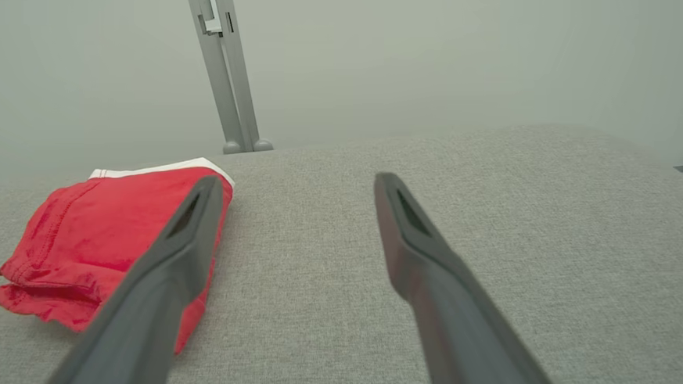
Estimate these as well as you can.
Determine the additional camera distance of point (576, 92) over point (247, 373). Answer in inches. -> 20.6
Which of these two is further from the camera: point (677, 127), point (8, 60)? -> point (677, 127)
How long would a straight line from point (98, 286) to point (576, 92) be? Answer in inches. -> 33.0
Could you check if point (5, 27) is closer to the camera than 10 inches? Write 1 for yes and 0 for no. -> 0
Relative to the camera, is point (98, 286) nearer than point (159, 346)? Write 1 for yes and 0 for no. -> 0
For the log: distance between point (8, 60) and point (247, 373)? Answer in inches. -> 32.4
